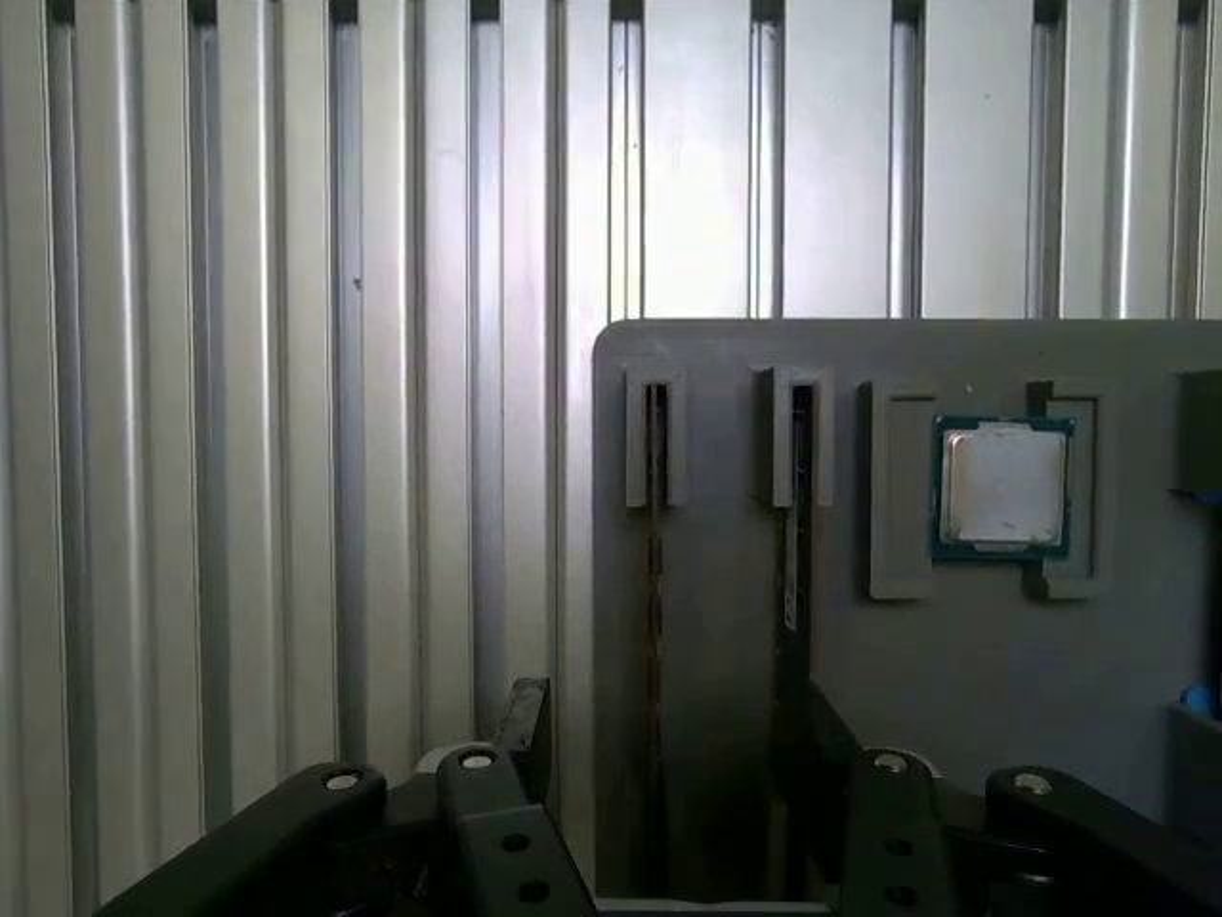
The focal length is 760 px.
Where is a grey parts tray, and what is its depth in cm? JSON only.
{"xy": [986, 663], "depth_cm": 20.7}
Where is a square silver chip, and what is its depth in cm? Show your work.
Pixel: (1003, 467)
Opposite edges: (1002, 551), (1006, 423)
Apparent span = √((1006 - 1002)² + (551 - 423)²) = 128 px
Real span ≈ 3.3 cm
Distance = focal length · real span / apparent span = 760 · 3.3 / 128 = 19.6 cm
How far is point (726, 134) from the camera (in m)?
0.208
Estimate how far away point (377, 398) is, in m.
0.211
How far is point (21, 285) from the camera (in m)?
0.211
